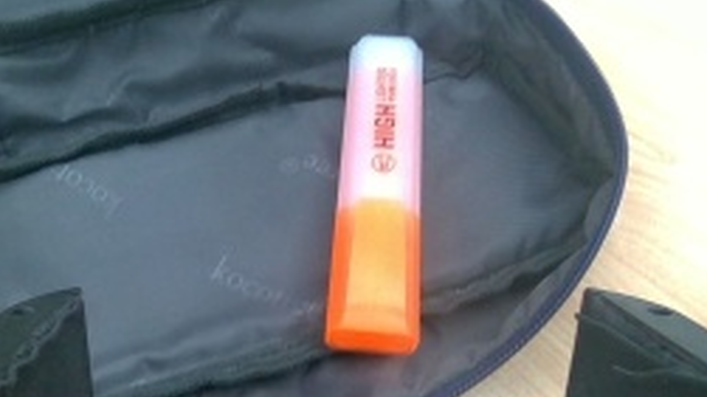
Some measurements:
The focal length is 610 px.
The highlighter at [378, 195] is roughly 0.023 m across.
The picture puts the highlighter at [378, 195] at a depth of 0.176 m.
